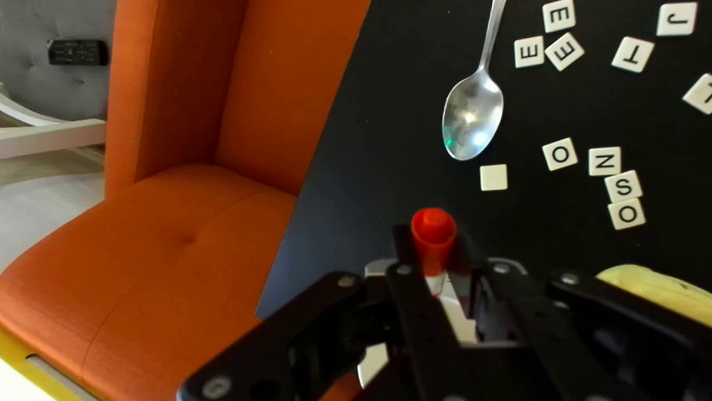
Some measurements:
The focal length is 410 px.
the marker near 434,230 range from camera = 6.1 in
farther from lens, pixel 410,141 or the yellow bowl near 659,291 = pixel 410,141
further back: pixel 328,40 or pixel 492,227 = pixel 328,40
